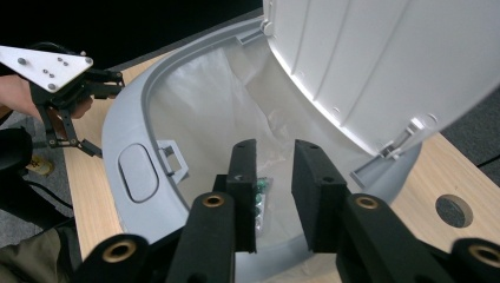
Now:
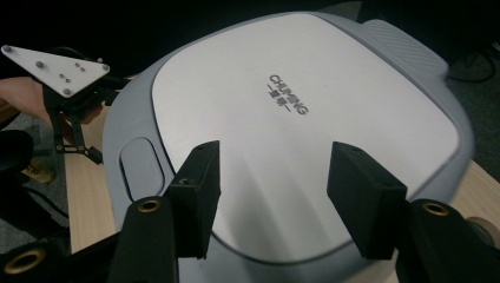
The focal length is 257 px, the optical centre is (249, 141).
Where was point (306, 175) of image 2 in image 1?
[279, 172]
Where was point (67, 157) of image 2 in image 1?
[66, 152]
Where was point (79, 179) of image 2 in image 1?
[80, 173]
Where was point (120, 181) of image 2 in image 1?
[121, 183]
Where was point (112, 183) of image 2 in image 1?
[114, 185]
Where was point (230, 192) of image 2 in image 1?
hidden
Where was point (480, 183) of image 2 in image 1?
[454, 163]
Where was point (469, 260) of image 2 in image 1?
on the gripper
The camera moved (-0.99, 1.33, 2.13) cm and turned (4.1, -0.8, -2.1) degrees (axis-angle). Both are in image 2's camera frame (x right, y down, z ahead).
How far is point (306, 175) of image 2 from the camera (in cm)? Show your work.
In image 1: (279, 172)
Lens distortion: small
Without the rotation = (279, 172) rotated by (-4.1, 0.8, 2.1) degrees = (281, 192)
Disparity in x = 281 - 306 = -25 px
Pixels from centre = 281 - 249 = 32 px
Depth = (focal length × move right - pixels from centre × move ahead) / disparity = (257 × (-0.99) - 32 × 2.13) / (-25) = (-254.43 - 68.16) / (-25) = -322.59 / (-25) = 12.9 cm
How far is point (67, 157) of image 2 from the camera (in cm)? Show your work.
In image 1: (66, 152)
Lens distortion: small
Without the rotation = (66, 152) rotated by (-4.1, 0.8, 2.1) degrees = (70, 164)
Disparity in y = 164 - 157 = 7 px, too small to triangulate
Depth by eye ≈ 45.0 cm
